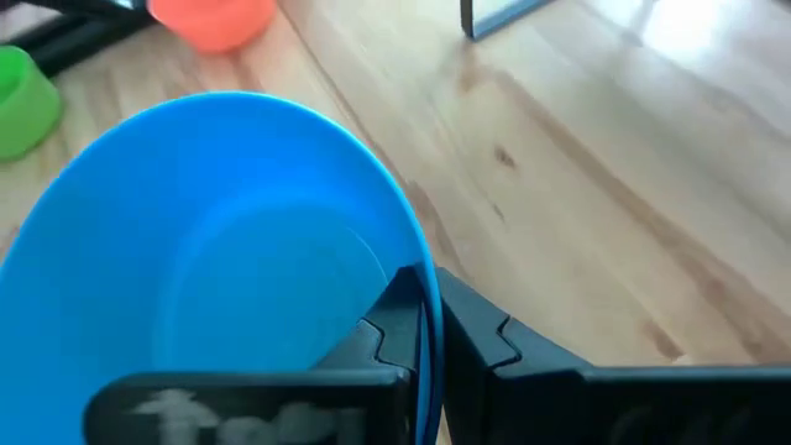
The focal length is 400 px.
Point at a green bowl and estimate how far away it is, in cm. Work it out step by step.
Location: (29, 93)
Edges: (30, 58), (30, 148)
Span in the image = 148 - 58 = 90 px
Physical span: about 8.5 cm
Depth = focal length * physical span / span in the image = 400 * 8.5 / 90 = 37.8 cm
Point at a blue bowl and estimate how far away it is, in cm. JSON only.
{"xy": [220, 234], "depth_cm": 14.1}
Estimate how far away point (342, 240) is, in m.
0.135
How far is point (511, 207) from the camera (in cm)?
26.5
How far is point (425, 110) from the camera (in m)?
0.316
